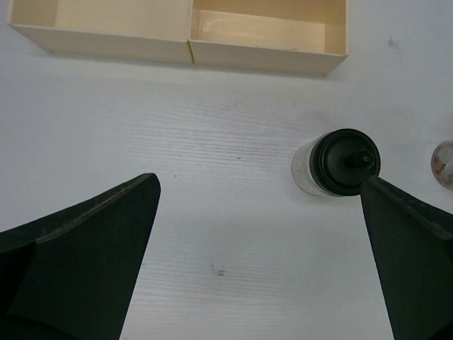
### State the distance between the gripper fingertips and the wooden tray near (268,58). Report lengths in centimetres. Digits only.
25.6

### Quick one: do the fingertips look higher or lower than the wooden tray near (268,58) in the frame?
lower

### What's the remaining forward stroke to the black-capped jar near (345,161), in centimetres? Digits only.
9.6

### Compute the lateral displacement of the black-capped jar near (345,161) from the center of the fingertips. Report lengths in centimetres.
right 6.9

